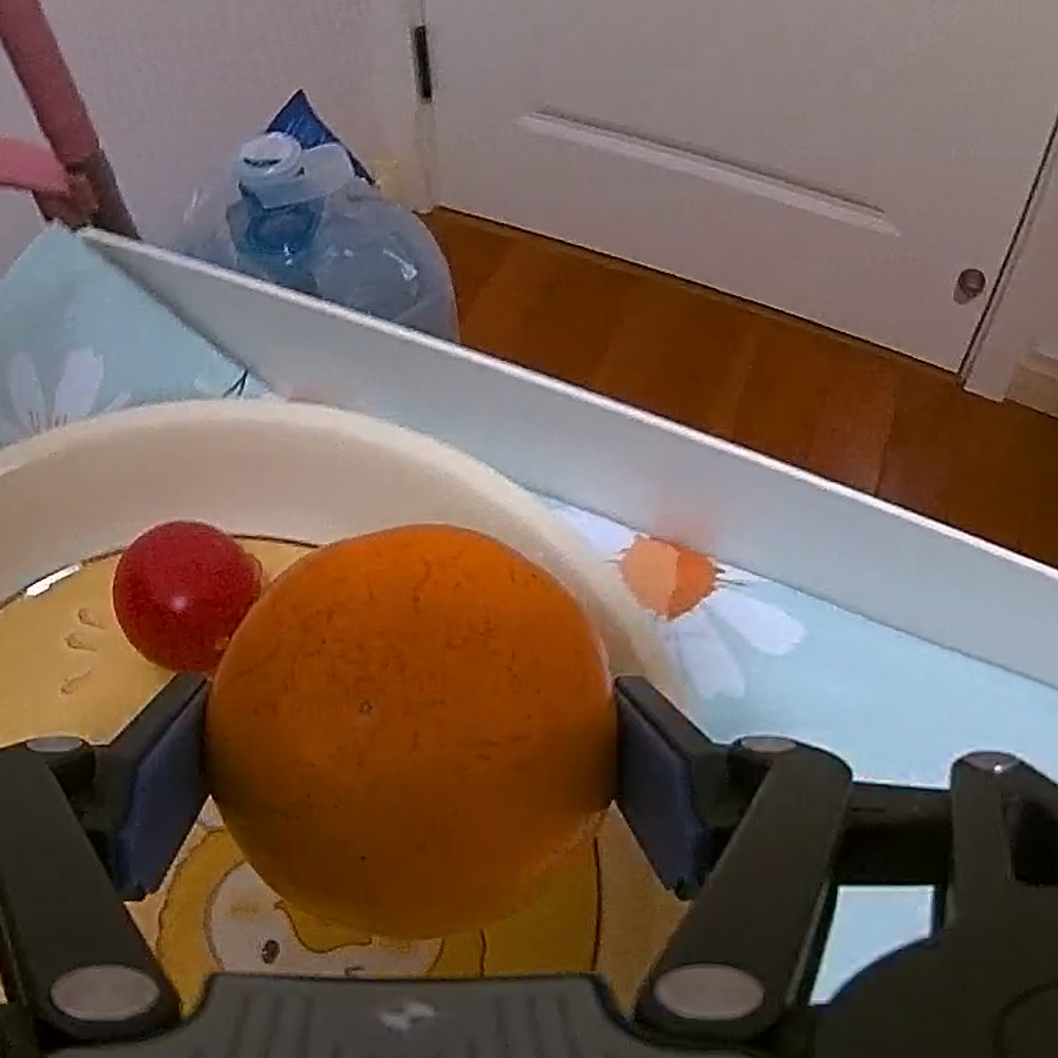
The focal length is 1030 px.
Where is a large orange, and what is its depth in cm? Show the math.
Location: (407, 714)
Opposite edges: (208, 755), (614, 710)
Apparent size = sqrt((614 - 208)**2 + (755 - 710)**2) = 408 px
Physical size ~ 5.0 cm
Distance from the camera = focal length * physical size / apparent size = 1030 * 5.0 / 408 = 12.6 cm
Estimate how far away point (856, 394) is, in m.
1.211
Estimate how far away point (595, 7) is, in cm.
107.8
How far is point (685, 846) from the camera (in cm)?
9.7
